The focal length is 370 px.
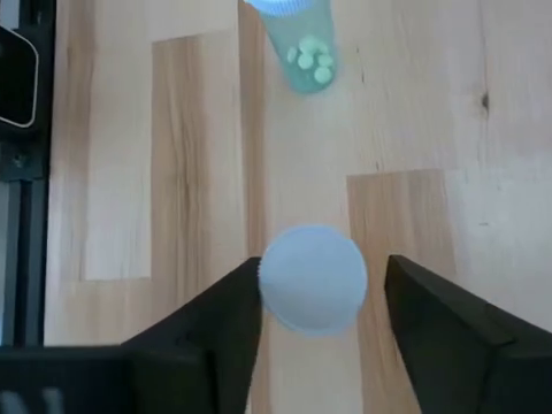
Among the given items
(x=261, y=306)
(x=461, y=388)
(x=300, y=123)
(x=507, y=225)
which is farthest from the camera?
(x=300, y=123)

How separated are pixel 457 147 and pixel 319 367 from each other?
10.0cm

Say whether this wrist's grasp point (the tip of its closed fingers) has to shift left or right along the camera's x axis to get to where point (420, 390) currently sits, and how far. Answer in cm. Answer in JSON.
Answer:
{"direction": "right", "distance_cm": 1.8}

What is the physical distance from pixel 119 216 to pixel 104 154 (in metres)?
0.031

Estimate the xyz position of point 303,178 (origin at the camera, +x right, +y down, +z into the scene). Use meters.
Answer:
(0.011, -0.012, 0.153)

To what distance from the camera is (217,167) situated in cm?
16.3

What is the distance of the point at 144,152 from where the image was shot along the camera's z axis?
6.78 inches

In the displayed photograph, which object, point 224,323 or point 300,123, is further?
point 300,123

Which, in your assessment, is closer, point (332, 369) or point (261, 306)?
point (261, 306)

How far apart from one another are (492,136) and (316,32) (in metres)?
0.077

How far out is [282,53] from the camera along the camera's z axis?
0.134 meters

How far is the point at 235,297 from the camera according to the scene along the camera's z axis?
0.077m

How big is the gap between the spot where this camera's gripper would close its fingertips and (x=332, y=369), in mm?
53

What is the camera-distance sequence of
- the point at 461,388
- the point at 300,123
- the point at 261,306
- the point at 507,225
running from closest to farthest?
the point at 461,388 < the point at 261,306 < the point at 507,225 < the point at 300,123

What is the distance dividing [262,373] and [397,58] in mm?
138

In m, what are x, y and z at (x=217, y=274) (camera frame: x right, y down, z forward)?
(-0.024, 0.028, 0.156)

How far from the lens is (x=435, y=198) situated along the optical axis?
0.458 ft

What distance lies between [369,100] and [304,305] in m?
0.099

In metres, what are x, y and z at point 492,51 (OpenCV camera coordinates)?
(0.085, -0.061, 0.142)

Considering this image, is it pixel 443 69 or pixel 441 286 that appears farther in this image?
pixel 443 69

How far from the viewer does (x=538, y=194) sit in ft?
0.430

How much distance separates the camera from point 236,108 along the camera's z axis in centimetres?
16.4

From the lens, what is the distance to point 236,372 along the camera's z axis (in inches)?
3.01

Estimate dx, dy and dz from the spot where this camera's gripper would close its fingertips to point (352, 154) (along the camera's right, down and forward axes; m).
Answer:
(0.016, -0.040, 0.041)

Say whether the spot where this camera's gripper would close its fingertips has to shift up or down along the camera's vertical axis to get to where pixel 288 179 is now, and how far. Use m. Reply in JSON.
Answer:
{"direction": "up", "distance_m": 0.030}

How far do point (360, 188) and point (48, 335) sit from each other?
0.502 ft

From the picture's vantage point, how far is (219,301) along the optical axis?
0.075 m
